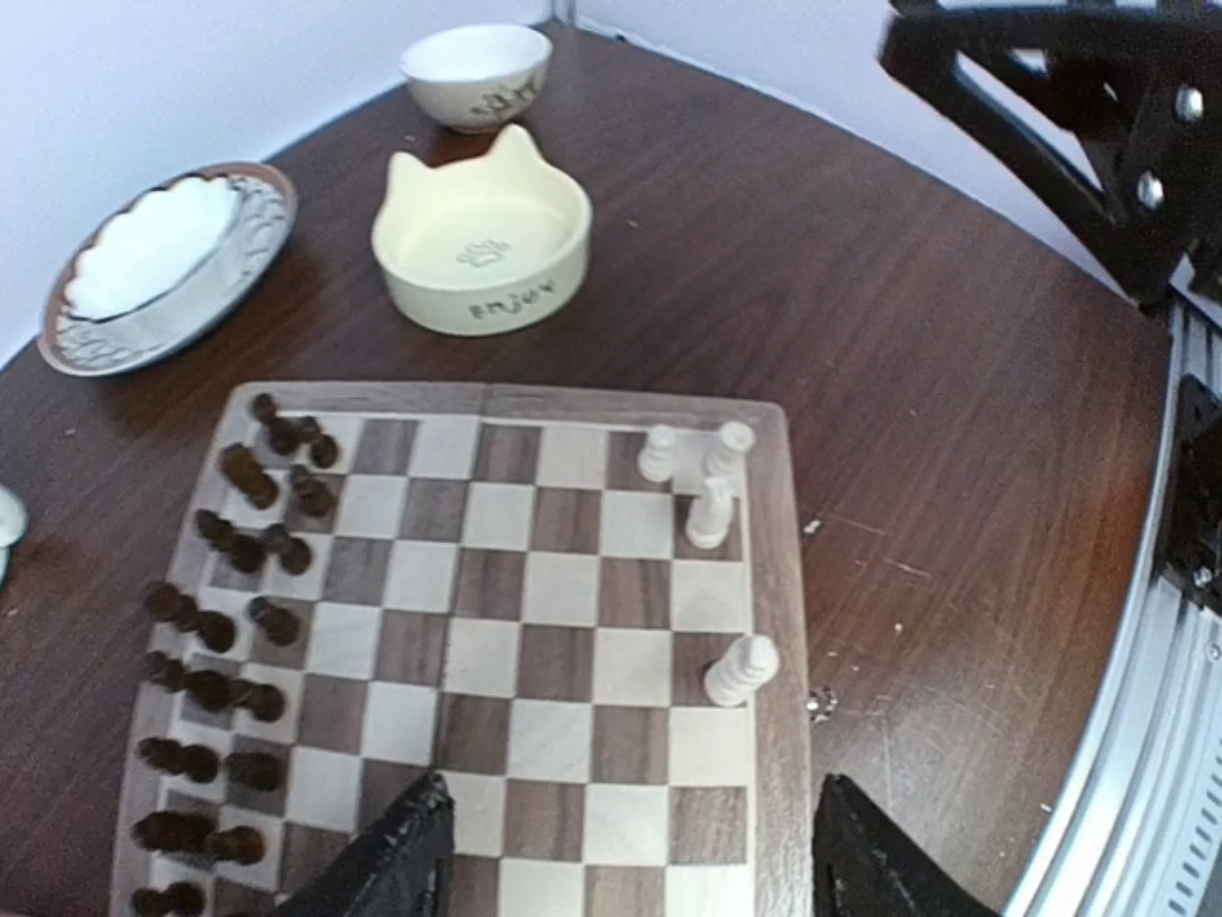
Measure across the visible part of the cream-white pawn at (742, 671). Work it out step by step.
True size ≈ 1.6 cm
Edges: (725, 654), (759, 688)
Size in pixels = √((759 − 725)² + (688 − 654)²) = 48 px
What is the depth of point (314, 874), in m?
0.19
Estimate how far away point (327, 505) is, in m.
0.27
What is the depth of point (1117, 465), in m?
0.33
